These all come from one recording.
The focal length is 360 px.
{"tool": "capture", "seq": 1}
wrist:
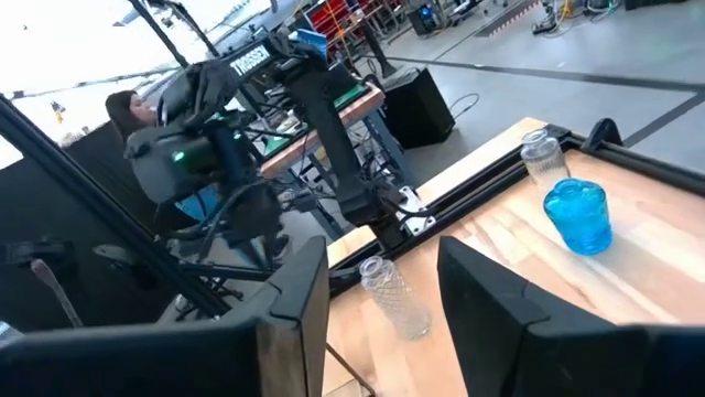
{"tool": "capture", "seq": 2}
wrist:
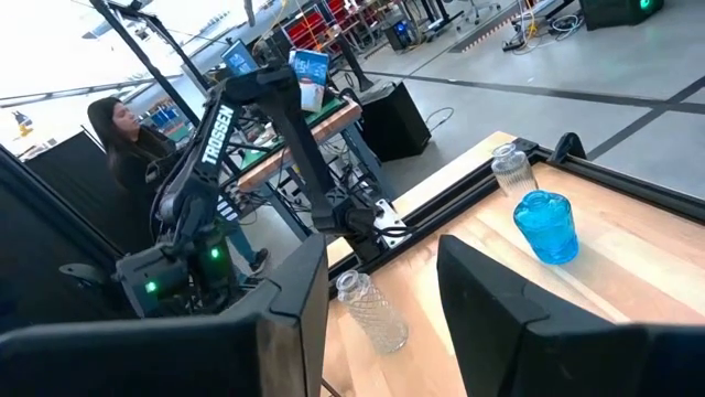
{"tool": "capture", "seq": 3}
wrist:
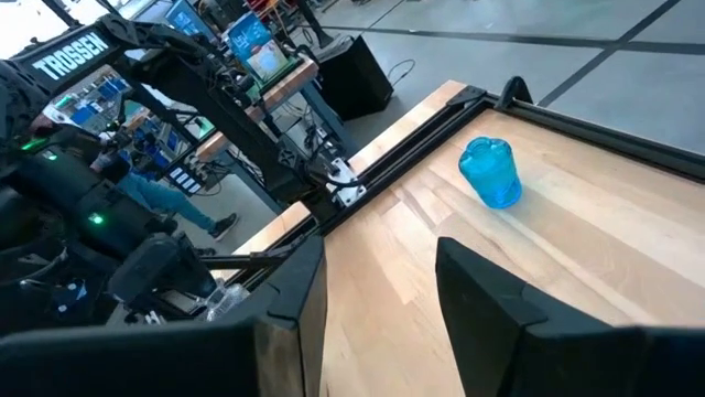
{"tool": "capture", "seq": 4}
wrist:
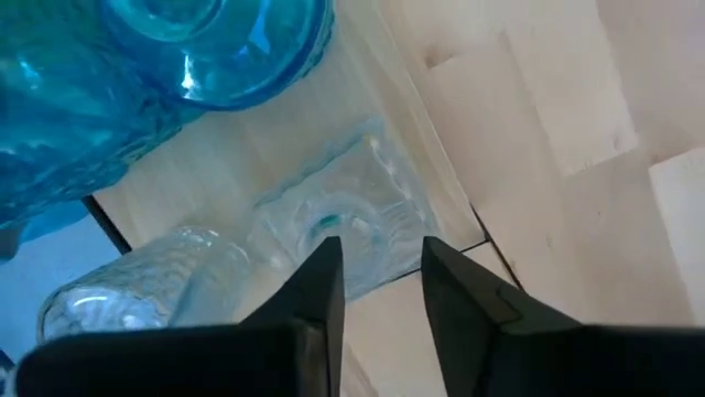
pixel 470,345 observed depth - 0.07 m.
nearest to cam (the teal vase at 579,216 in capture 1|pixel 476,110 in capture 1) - The teal vase at 579,216 in capture 1.
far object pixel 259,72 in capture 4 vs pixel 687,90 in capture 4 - Pixel 687,90 in capture 4.
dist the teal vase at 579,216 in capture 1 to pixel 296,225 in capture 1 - 2.59 m.
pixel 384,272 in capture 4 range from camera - 0.21 m.
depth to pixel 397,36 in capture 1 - 5.38 m.
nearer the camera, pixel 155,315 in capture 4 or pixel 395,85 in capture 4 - Pixel 155,315 in capture 4.
